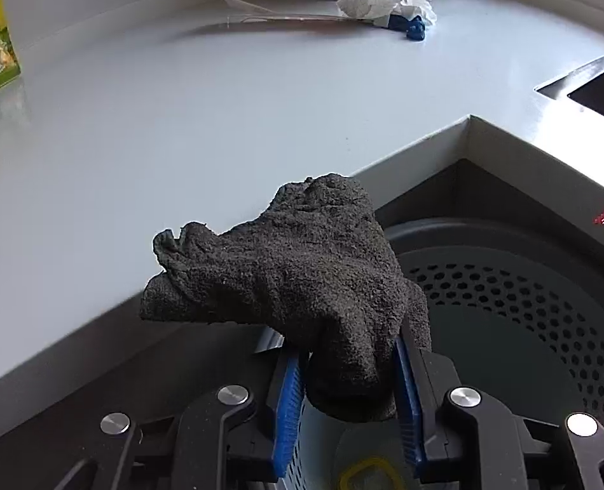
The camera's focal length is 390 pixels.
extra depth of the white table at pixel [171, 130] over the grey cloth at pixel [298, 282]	151mm.
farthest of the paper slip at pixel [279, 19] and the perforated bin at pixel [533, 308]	The paper slip.
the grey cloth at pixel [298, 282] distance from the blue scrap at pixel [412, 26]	377mm.
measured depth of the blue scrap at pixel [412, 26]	363mm.
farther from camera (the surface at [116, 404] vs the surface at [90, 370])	The surface at [116, 404].
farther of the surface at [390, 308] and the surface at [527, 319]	The surface at [527, 319].
